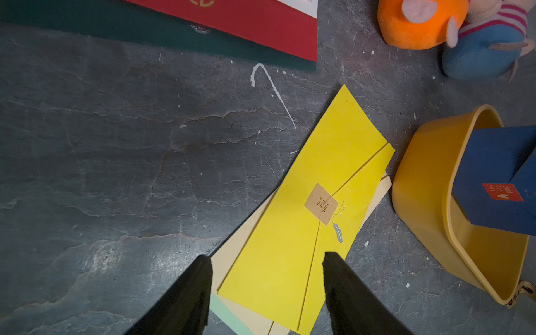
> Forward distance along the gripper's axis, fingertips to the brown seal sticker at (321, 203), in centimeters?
The along-axis distance from the fingertips to the brown seal sticker at (321, 203) works out to 9.5cm.
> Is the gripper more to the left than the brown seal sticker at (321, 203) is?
Yes.
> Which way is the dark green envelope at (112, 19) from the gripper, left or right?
To grasp the dark green envelope at (112, 19), the jaws have to slide left.
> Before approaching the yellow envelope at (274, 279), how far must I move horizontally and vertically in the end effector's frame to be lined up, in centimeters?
In the gripper frame, pointing the fingers straight at the yellow envelope at (274, 279) calls for a shift of 0.7cm to the right and 8.7cm down.
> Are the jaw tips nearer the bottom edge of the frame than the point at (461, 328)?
No.
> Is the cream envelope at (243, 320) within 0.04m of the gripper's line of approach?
No.
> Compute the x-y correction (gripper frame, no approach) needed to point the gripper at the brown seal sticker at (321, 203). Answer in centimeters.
In the gripper's own frame, pointing the fingers straight at the brown seal sticker at (321, 203) calls for a shift of 5.7cm to the right and 3.9cm down.
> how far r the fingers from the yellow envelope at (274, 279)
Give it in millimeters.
The distance from the fingertips to the yellow envelope at (274, 279) is 99mm.
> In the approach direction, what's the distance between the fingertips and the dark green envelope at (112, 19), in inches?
The gripper's remaining advance to be level with the dark green envelope at (112, 19) is 3.5in.
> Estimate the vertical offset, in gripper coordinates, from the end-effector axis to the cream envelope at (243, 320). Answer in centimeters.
The gripper's vertical error to the cream envelope at (243, 320), expressed in its own frame, is 10.6cm down.
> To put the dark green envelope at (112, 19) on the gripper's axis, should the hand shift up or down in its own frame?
For pointing at the dark green envelope at (112, 19), the required vertical shift in the gripper frame is up.
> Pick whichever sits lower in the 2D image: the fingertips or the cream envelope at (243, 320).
In the 2D image, the cream envelope at (243, 320) appears lower than the fingertips.
